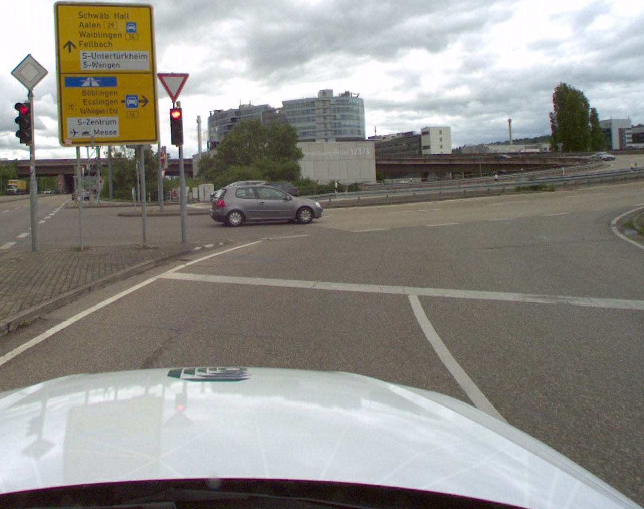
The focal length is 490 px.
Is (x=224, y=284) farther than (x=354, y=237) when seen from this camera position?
No

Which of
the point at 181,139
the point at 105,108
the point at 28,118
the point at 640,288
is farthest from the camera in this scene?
the point at 181,139

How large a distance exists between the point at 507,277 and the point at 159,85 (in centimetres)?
811

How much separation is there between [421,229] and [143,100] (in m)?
9.13

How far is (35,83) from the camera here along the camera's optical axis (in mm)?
9329

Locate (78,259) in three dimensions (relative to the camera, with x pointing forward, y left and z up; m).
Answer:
(8.54, 4.60, -0.16)

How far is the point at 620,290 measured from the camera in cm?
773

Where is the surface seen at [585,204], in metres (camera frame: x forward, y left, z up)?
(25.18, -11.22, 2.42)

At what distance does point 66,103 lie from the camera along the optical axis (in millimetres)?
9510

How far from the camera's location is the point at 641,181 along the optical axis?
132 feet

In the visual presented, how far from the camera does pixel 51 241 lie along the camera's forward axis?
12.8 meters

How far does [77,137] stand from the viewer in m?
9.70

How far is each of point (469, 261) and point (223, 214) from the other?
9328 mm

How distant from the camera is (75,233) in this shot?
14.9m

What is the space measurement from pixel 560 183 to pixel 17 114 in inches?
1599

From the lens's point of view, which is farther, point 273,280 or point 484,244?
point 484,244

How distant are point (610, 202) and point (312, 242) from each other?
1809 cm

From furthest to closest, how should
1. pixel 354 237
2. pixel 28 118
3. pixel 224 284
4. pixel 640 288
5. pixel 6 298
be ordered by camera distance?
pixel 354 237 > pixel 28 118 > pixel 640 288 > pixel 224 284 > pixel 6 298

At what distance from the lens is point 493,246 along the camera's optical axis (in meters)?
12.1

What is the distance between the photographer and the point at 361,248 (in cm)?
1158

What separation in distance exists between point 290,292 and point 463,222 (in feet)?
40.5

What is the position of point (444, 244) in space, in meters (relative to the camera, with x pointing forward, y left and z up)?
(12.29, -2.62, 0.28)

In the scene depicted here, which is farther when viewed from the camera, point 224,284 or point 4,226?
point 4,226
